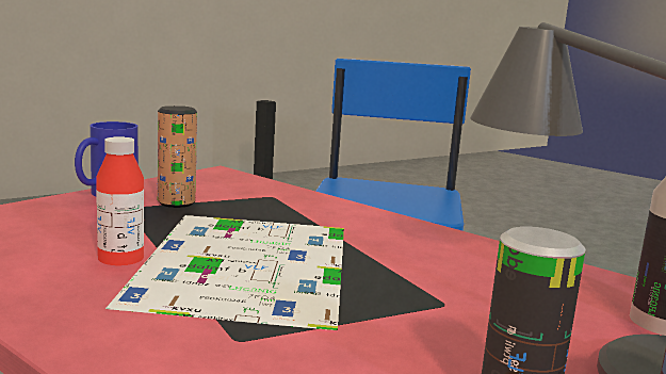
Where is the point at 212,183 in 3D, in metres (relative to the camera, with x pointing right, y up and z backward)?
(-0.190, 0.005, -1.062)

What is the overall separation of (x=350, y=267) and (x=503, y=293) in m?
0.309

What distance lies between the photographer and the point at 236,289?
2.195 ft

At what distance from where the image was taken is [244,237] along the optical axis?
0.824 meters

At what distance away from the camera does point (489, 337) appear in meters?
0.473

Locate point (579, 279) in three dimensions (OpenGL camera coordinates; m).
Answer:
(0.157, -0.059, -0.450)

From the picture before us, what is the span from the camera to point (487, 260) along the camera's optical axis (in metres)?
0.809

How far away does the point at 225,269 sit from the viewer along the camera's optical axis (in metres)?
0.718

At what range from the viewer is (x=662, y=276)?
0.639m

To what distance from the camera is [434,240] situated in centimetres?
86.7

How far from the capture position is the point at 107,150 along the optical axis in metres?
0.688

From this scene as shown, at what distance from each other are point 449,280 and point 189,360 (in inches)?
12.48

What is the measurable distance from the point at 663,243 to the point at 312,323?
1.059 ft

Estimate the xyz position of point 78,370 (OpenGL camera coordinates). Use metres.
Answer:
(-0.192, -0.138, -0.500)

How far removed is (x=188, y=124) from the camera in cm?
89.7
